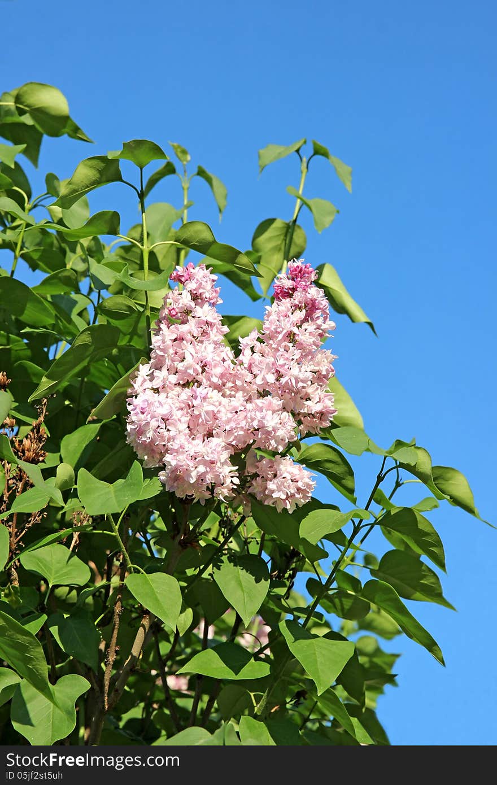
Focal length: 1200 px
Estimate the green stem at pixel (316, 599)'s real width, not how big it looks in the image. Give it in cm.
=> ~0.4cm
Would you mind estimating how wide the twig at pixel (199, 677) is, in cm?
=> ~0.4cm
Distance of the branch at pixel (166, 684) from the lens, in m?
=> ~0.907m
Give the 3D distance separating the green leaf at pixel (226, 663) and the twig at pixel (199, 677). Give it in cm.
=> ~10.1cm
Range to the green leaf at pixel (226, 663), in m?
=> ~0.822m
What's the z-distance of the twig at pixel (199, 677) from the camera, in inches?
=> ~36.0in
